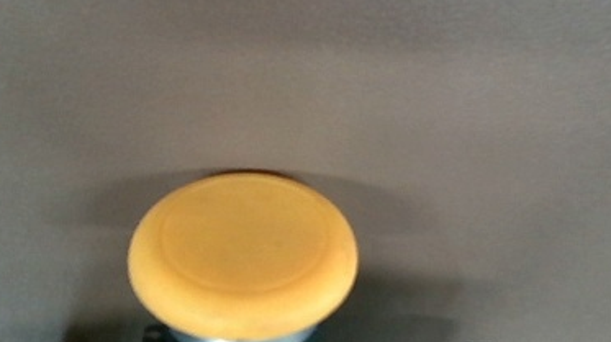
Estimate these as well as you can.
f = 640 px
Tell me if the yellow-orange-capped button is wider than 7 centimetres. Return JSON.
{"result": false}

